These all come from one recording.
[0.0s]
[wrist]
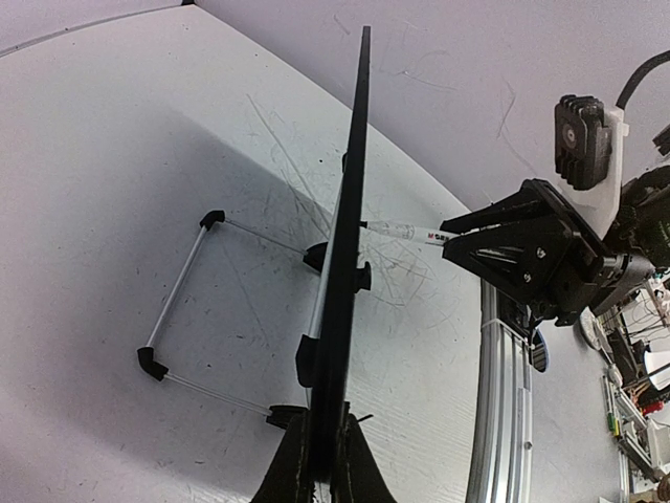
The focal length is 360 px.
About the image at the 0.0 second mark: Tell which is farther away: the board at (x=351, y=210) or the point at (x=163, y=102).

The point at (x=163, y=102)

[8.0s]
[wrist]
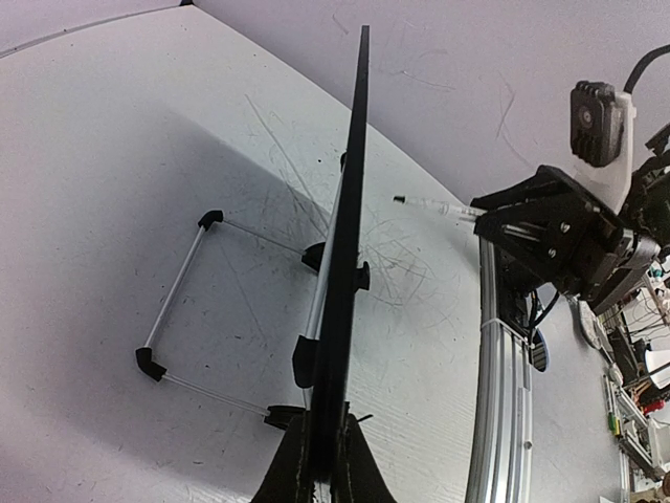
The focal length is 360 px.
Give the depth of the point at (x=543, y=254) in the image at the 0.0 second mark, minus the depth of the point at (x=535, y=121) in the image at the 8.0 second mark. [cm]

-32.8 cm

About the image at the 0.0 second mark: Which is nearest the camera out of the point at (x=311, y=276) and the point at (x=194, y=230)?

The point at (x=194, y=230)

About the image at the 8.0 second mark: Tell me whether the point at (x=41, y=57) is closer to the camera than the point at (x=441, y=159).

Yes

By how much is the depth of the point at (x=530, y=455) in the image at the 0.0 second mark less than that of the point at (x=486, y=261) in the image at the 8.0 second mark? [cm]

21.5 cm

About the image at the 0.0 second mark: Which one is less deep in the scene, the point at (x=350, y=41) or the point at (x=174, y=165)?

The point at (x=174, y=165)

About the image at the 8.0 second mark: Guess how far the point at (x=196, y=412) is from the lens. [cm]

About 21.6 cm

